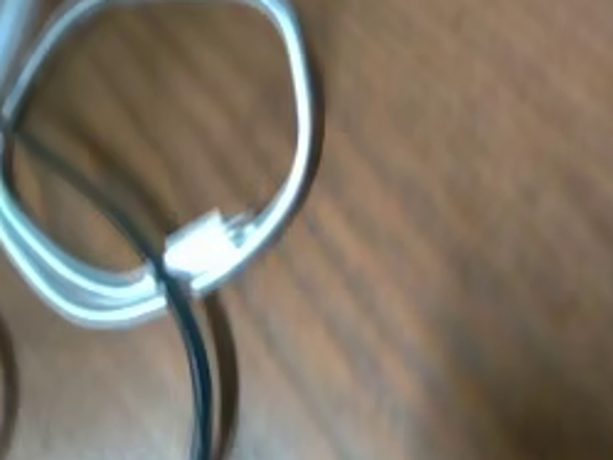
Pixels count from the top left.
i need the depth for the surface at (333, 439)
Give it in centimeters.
About 18.4 cm.
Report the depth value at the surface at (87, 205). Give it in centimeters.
Looks like 21.9 cm.
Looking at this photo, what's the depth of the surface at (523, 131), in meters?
Close to 0.197 m.
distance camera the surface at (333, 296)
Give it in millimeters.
Depth: 195 mm.
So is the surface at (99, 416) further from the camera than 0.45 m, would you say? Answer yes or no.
No.
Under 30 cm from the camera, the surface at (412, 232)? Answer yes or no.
Yes.
